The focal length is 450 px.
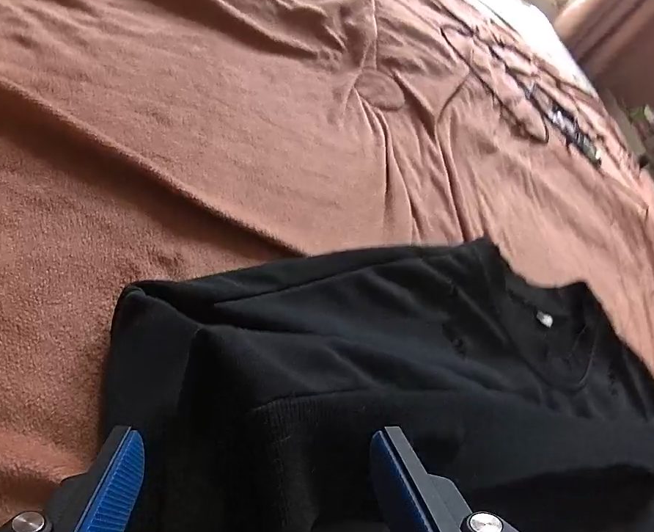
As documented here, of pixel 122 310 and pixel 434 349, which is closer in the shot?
pixel 122 310

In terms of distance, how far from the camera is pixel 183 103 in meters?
0.27

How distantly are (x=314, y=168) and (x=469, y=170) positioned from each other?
0.17 m

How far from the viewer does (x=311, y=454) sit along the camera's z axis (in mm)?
149

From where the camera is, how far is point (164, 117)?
25.3 centimetres

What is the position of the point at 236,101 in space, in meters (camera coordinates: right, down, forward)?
(-0.059, -0.115, 0.294)

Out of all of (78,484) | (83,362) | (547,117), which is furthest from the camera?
(547,117)

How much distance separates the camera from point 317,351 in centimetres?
17.7

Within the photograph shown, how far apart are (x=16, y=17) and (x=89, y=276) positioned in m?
0.24

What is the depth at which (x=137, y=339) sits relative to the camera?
161 millimetres

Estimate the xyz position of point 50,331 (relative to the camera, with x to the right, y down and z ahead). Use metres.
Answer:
(-0.112, 0.025, 0.157)

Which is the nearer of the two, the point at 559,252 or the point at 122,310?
the point at 122,310

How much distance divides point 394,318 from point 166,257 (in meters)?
0.12

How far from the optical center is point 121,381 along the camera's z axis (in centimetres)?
15.4

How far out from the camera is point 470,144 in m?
0.41

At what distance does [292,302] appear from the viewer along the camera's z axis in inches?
8.33

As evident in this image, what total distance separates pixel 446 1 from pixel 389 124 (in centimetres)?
40.9

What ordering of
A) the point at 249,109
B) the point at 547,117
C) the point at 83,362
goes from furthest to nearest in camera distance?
the point at 547,117, the point at 249,109, the point at 83,362

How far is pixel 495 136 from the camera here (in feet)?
1.46

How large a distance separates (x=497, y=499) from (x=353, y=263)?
0.15 meters

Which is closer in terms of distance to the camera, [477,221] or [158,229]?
[158,229]

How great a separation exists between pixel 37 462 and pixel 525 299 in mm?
328

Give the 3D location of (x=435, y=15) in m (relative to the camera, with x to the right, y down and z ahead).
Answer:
(0.165, -0.355, 0.560)
